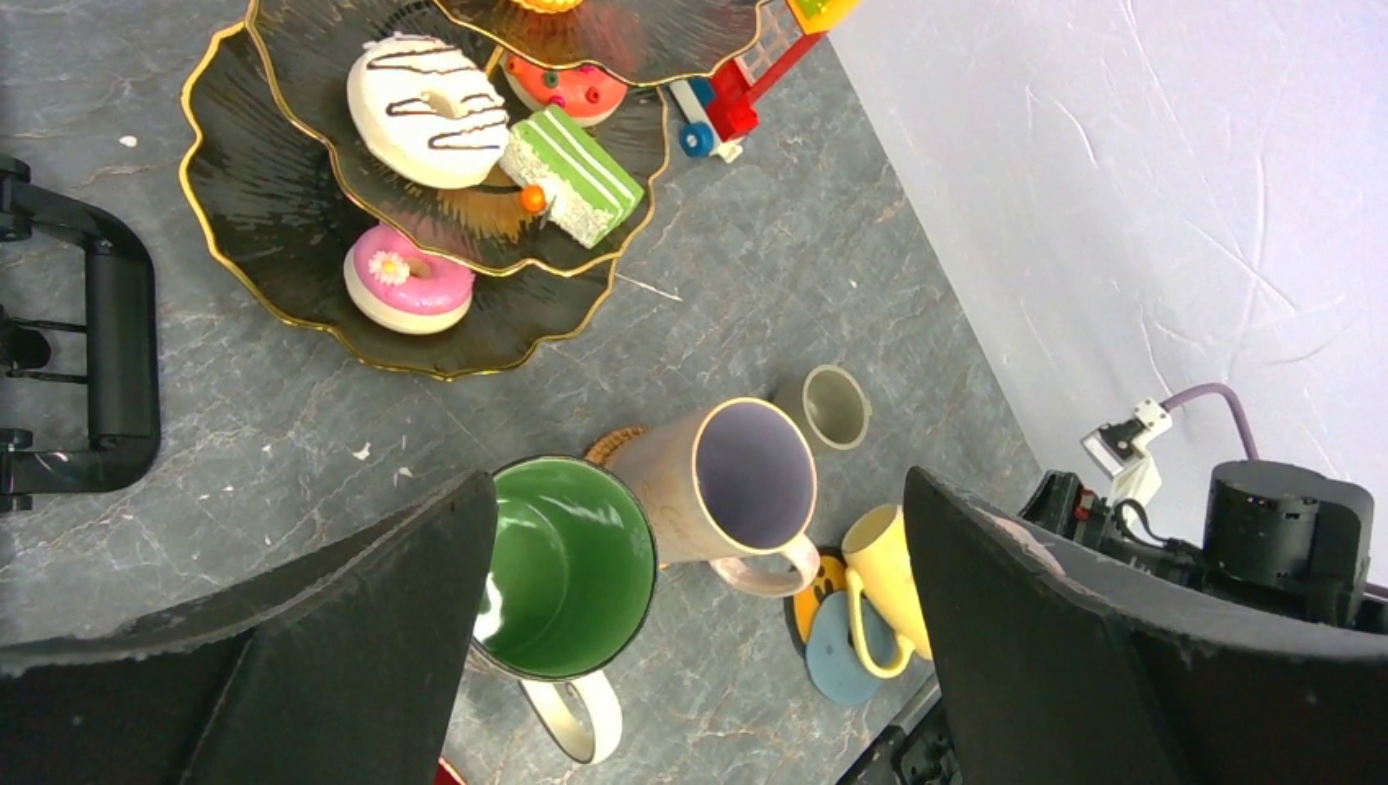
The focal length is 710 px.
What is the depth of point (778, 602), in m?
0.522
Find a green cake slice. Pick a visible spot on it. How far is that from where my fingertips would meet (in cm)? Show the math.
Where the fingertips would meet: at (696, 483), depth ≈ 14.9 cm
Green cake slice: at (567, 174), depth ≈ 34.0 cm
Forward = object depth - fingertip depth = 34.0 - 14.9 = 19.1 cm
Right of the fingertips ≈ -6.5 cm
Down from the fingertips ≈ -12.4 cm
Distance = √(forward² + right² + down²) = √(19.1² + (-6.5)² + (-12.4)²) = 23.7 cm
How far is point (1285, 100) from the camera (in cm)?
54.6
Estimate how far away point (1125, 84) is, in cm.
61.7
